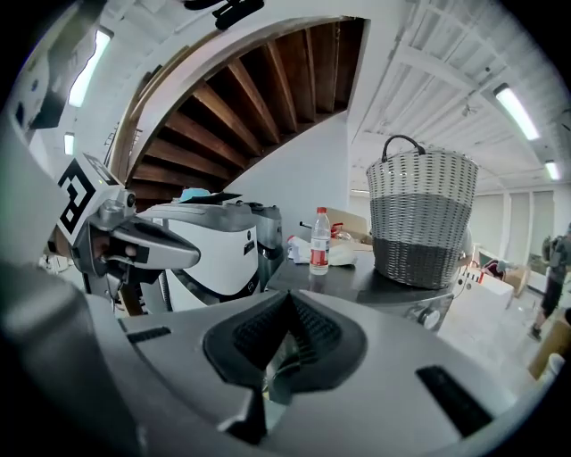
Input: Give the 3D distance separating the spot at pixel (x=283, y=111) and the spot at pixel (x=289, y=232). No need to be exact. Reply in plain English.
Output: That's roughly 1449 millimeters.
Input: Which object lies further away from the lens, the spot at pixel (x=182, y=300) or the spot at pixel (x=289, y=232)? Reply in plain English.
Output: The spot at pixel (x=289, y=232) sits farther back.
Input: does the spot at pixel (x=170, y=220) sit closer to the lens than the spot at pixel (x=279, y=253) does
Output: Yes.
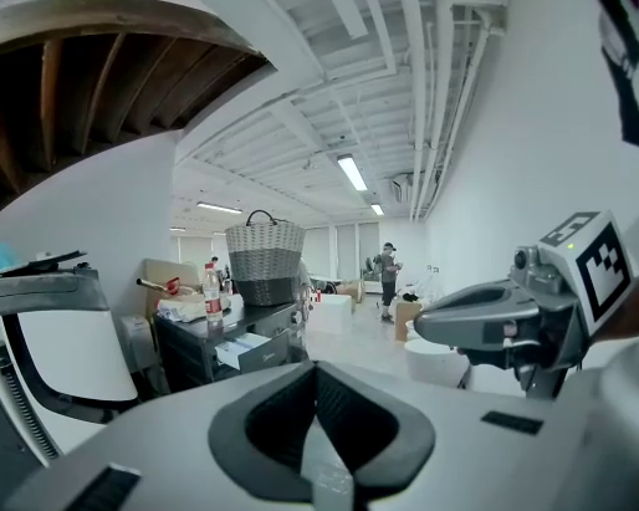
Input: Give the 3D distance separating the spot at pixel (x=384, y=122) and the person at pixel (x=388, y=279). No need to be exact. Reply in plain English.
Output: That's roughly 2837 millimeters.
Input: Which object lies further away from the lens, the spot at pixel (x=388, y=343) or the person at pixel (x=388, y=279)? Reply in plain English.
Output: The person at pixel (x=388, y=279) sits farther back.
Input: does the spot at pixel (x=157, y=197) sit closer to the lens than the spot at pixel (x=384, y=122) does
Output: Yes.
